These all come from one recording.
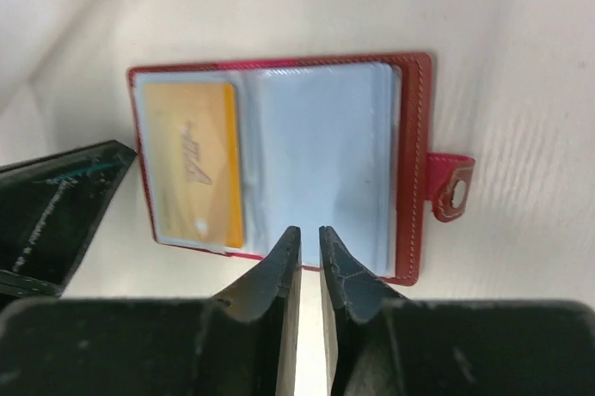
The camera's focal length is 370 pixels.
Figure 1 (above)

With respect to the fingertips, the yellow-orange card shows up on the left side of the frame.
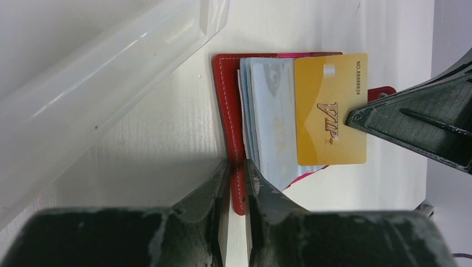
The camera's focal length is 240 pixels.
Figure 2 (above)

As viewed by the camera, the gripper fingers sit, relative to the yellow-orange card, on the left.
